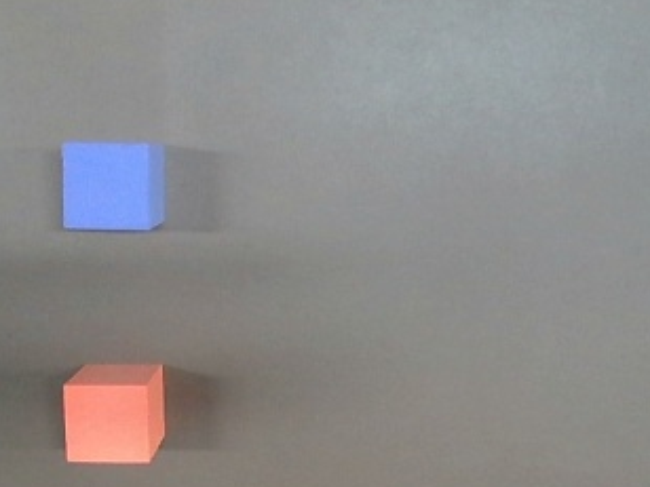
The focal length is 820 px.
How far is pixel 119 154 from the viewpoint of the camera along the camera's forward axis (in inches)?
22.21

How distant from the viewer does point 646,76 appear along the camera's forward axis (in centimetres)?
61.4

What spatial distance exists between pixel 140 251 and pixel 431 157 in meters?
0.24

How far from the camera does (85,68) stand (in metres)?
0.62

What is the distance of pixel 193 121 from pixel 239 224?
85mm

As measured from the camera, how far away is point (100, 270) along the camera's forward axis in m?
0.64

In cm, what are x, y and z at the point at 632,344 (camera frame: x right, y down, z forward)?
(24.3, 8.1, 64.2)

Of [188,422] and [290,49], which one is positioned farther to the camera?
[188,422]

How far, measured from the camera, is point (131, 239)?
634 millimetres

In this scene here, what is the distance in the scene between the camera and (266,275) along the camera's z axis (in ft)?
2.09

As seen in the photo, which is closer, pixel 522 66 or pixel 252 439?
pixel 522 66

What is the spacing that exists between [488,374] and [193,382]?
0.24 metres

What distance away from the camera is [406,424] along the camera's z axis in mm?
653

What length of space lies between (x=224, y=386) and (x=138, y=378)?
2.86 inches

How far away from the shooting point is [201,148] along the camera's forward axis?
62.3 centimetres

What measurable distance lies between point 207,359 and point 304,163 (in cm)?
17.3

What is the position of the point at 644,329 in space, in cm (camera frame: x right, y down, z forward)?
(25.2, 6.9, 64.1)

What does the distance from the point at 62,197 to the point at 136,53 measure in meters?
0.12

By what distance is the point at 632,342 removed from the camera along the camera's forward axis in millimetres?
642

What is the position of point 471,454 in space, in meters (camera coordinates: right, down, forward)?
(0.119, 0.172, 0.656)
